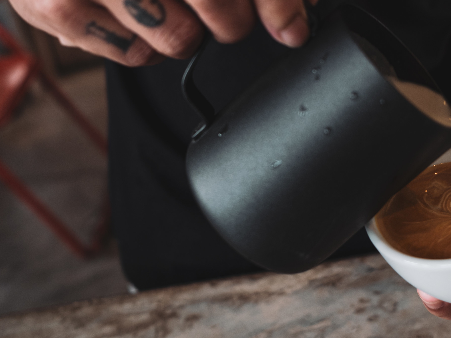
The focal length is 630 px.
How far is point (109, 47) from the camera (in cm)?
22.8
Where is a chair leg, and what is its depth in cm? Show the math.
Pixel: (98, 143)
Edges: (45, 73), (102, 246)
Span in the image = √((102 - 45)² + (246 - 73)²) = 182 px
Physical span ≈ 28.0 cm
Distance from the camera = focal length · physical span / span in the image = 630 · 28.0 / 182 = 96.9 cm
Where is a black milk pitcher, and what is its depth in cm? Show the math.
Pixel: (313, 144)
Edges: (216, 227), (416, 59)
Span in the image = √((416 - 216)² + (227 - 59)²) = 261 px
Physical span ≈ 9.9 cm
Distance from the camera = focal length · physical span / span in the image = 630 · 9.9 / 261 = 23.9 cm
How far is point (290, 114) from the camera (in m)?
0.232
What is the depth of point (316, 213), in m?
0.240
